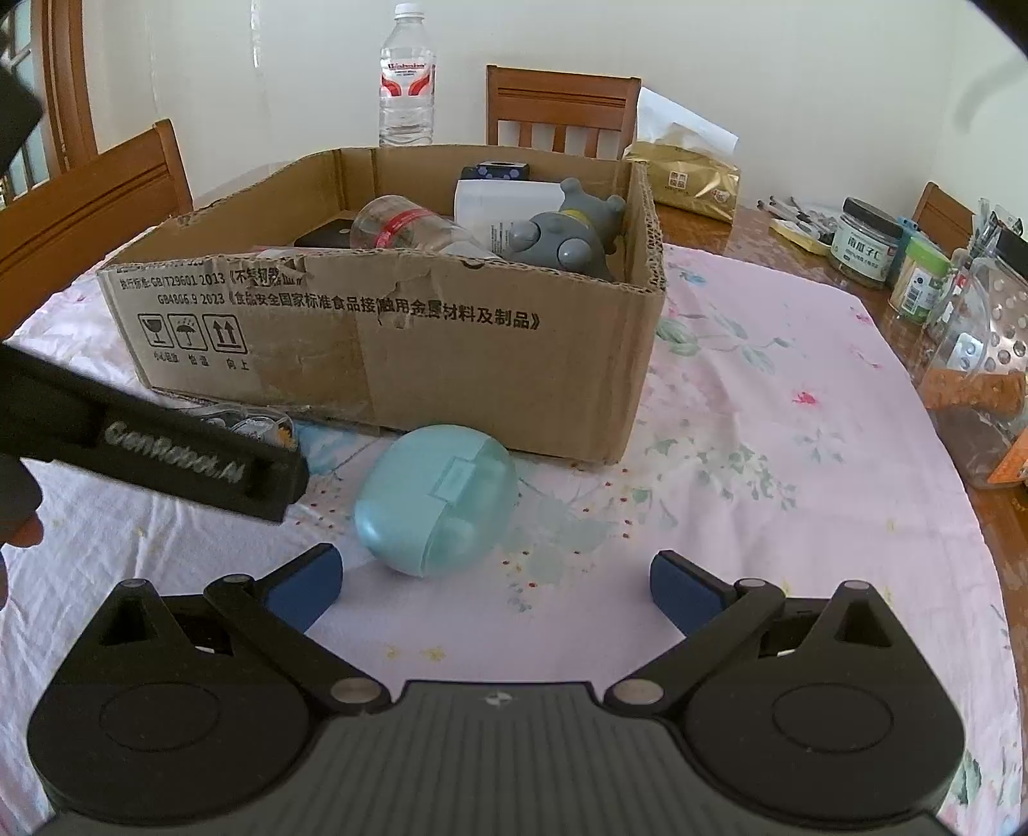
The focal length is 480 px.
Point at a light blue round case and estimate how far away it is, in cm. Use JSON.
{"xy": [437, 500], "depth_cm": 14.0}
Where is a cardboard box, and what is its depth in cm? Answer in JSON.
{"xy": [537, 358], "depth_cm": 14.7}
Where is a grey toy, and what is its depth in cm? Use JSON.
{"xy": [569, 239], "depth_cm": 20.9}
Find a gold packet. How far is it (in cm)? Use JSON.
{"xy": [691, 181], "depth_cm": 41.3}
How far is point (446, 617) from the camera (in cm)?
13.7
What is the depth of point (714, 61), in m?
0.819
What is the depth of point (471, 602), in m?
0.142
